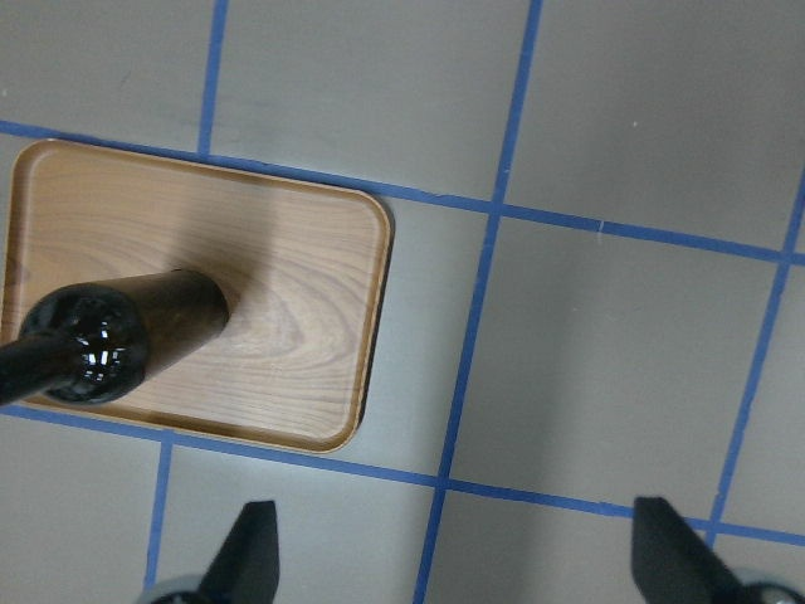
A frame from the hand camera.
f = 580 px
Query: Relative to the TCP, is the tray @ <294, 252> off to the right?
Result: No
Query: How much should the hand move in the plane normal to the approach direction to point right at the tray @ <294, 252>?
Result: The gripper should go 0.105 metres to the left and 0.066 metres up.
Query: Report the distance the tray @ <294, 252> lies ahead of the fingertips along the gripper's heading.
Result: 0.333 metres in the pointing direction.
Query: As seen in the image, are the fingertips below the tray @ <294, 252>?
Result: Yes.
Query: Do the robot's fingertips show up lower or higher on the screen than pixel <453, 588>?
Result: In the shot, the robot's fingertips appear higher than pixel <453, 588>.
